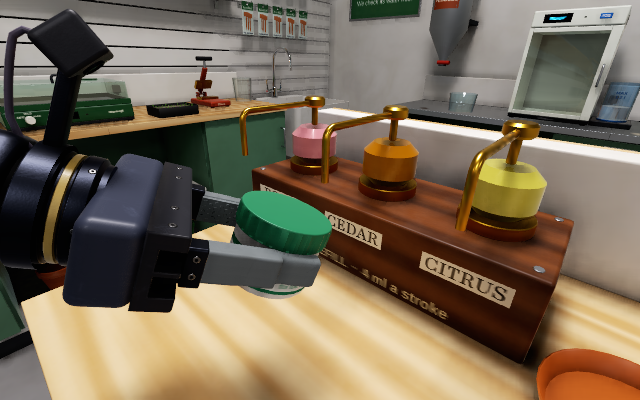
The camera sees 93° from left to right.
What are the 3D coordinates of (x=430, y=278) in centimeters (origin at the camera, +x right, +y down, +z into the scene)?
(12.1, 8.6, 33.6)

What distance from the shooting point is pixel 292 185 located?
1.473 ft

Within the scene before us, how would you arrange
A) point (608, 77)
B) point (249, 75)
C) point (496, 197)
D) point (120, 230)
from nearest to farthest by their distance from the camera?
1. point (120, 230)
2. point (496, 197)
3. point (608, 77)
4. point (249, 75)

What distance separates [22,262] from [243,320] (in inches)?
8.98

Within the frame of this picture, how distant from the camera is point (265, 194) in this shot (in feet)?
0.79

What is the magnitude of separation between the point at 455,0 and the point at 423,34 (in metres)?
0.53

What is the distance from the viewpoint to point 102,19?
156.0 cm

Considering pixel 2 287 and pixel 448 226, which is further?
pixel 2 287

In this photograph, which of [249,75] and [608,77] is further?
[249,75]

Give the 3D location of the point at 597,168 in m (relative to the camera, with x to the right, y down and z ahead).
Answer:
(0.333, -0.038, 0.368)

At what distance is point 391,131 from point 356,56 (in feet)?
8.32

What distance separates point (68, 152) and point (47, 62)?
1.84 metres

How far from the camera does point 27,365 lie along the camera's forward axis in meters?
1.24

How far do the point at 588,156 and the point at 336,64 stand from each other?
271.5 centimetres

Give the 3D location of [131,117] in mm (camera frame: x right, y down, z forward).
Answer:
(-836, -366, 1361)

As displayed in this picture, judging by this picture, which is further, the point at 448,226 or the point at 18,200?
the point at 448,226

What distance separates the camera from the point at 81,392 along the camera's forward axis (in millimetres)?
267

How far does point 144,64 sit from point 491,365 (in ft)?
6.86

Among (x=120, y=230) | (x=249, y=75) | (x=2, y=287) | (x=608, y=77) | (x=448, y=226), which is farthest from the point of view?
(x=249, y=75)

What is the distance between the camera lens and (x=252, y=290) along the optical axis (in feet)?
0.68

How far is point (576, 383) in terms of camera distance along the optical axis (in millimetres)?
280

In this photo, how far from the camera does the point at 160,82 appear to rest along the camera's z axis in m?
1.80

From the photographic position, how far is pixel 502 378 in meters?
0.29
